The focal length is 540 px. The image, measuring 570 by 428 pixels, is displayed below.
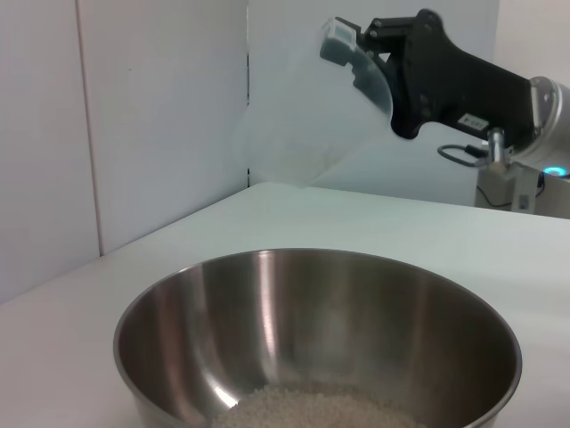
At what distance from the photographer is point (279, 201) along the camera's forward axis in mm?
867

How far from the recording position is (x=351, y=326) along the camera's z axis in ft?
1.300

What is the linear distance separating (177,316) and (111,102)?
348 millimetres

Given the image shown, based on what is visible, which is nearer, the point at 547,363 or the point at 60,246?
the point at 547,363

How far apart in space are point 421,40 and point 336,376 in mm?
240

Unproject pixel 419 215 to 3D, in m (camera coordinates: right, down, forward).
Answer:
(0.207, -0.001, 0.800)

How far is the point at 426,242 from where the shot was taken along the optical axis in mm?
691

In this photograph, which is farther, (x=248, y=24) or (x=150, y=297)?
(x=248, y=24)

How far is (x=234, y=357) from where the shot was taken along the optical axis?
383 millimetres

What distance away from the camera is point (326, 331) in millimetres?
401

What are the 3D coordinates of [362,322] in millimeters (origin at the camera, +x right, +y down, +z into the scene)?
(60, 77, 394)

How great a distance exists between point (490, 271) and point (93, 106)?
1.540 ft

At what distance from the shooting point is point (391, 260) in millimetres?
389

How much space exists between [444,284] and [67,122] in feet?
1.336

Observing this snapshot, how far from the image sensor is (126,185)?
657 millimetres

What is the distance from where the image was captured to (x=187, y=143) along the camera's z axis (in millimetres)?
771

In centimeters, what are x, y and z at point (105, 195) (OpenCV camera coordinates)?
(-19.9, -2.4, 62.5)

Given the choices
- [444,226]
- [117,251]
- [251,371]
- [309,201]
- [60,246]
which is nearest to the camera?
[251,371]

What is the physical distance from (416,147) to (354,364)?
0.578 meters

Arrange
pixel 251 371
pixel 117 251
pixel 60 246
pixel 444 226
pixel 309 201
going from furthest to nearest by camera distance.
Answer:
pixel 309 201 > pixel 444 226 > pixel 117 251 > pixel 60 246 > pixel 251 371

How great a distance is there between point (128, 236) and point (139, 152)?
0.105m

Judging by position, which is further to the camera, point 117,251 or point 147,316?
point 117,251

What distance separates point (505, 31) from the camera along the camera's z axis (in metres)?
2.105
